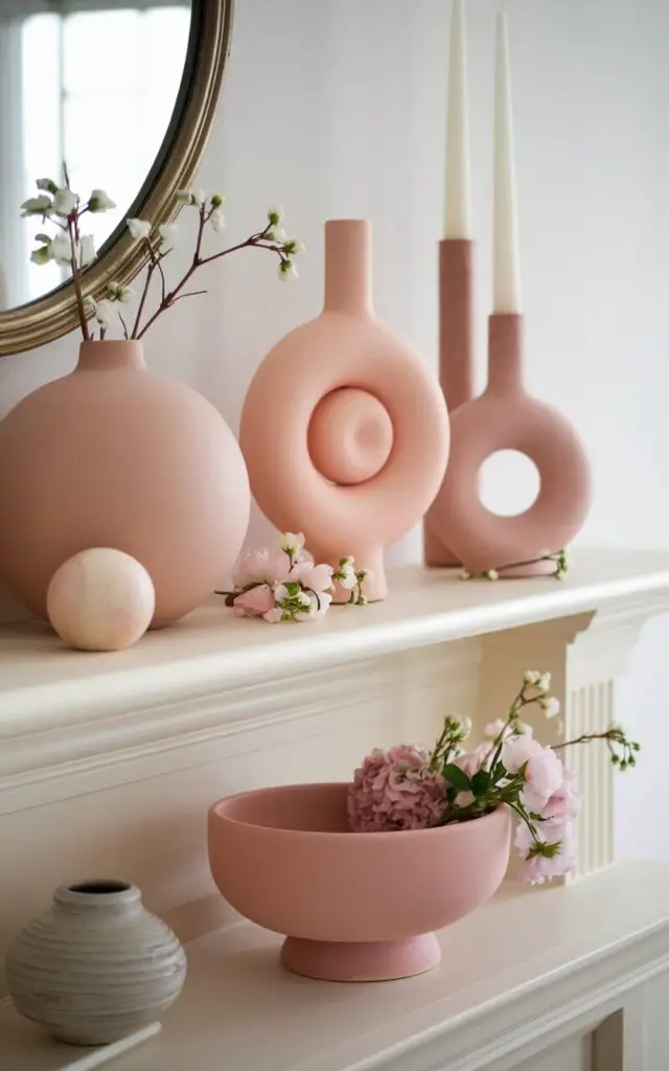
| closer: the tall white candle seen at <503, 185> or the small beige sphere | the small beige sphere |
| length of the pink ceramic bowl | 0.2m |
| the pink round ceramic vase seen at <346, 422> real-world length | 0.3m |
| true distance the pink ceramic bowl seen at <350, 880> to the small beige sphere seen at <100, 599> | 0.3m |
